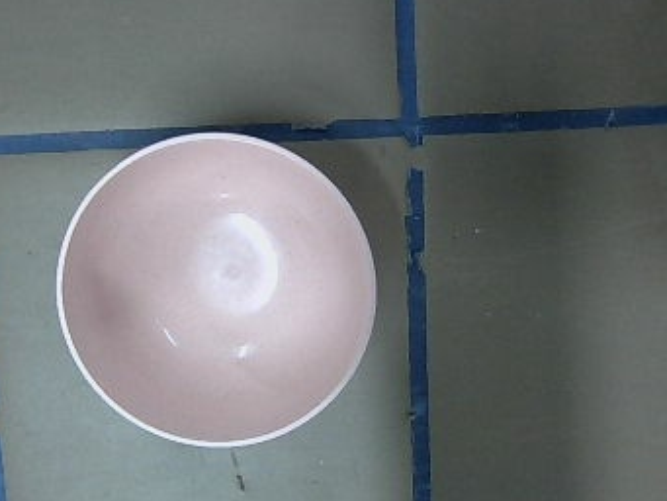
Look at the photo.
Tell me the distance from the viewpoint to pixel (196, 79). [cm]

47.9

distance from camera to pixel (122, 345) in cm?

46.3

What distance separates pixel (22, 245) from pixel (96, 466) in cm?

13.1

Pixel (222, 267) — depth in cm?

48.3

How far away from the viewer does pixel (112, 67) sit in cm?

47.8

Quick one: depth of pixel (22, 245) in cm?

49.0

